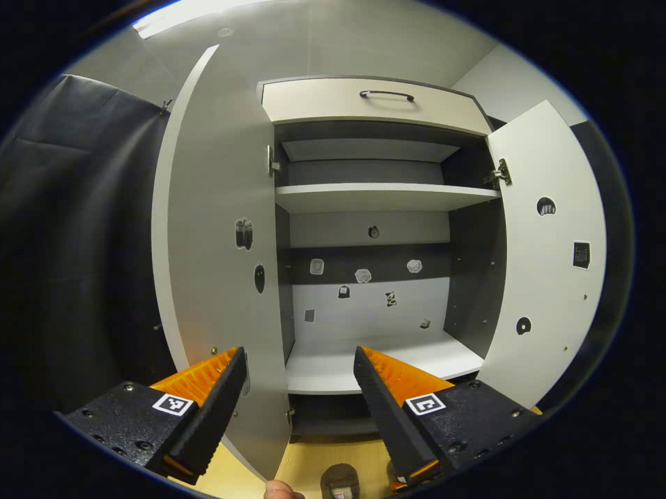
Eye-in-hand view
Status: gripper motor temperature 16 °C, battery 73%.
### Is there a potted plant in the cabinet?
No, there is no potted plant in the cabinet.

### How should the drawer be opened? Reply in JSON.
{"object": "drawer", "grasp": "dark handle on the front", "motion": "pull straight out gently"}

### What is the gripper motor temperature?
16 °C

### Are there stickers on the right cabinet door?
Yes, there are several stickers on the right door.

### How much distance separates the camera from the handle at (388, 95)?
Approximately 39.9cm.

